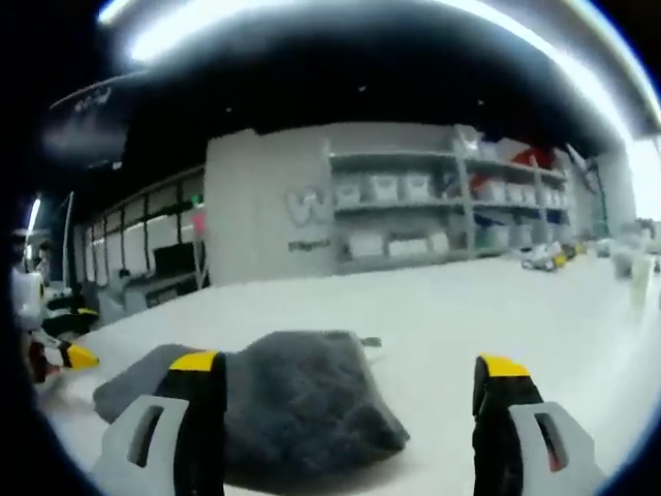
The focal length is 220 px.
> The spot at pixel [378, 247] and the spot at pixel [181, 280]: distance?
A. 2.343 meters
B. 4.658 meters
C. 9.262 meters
A
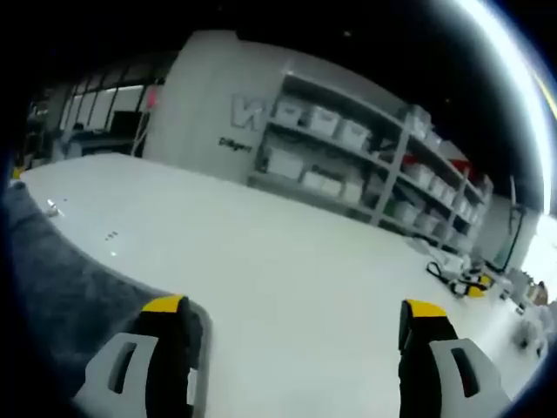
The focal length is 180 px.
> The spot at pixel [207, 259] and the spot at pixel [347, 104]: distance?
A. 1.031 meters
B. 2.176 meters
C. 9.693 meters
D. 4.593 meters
B
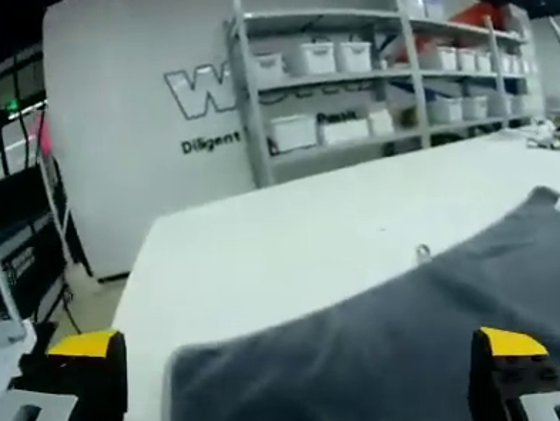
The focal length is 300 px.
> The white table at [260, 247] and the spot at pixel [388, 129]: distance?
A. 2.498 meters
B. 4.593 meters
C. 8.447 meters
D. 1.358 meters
A
